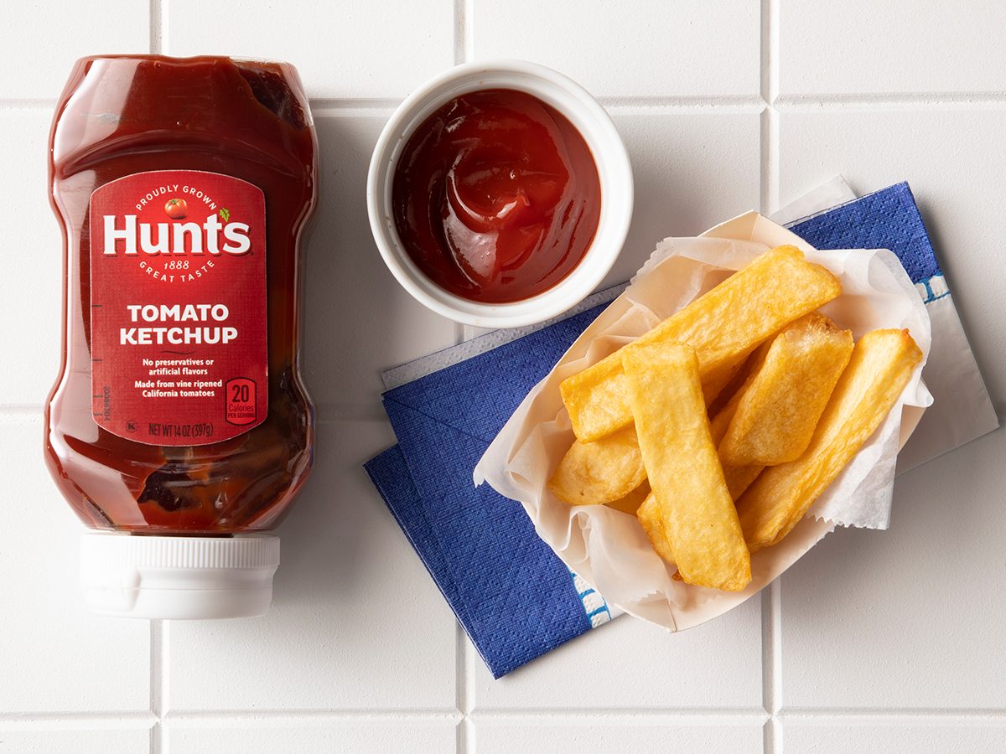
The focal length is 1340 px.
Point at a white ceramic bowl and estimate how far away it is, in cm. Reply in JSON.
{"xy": [587, 129], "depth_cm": 43.9}
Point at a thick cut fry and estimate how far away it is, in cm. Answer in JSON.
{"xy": [706, 333], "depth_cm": 41.6}
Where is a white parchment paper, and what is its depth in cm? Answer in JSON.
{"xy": [630, 317], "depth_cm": 44.4}
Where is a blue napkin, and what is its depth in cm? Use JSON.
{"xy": [495, 526], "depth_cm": 47.4}
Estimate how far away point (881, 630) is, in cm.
48.2
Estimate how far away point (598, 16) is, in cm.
47.2
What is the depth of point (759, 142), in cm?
47.5
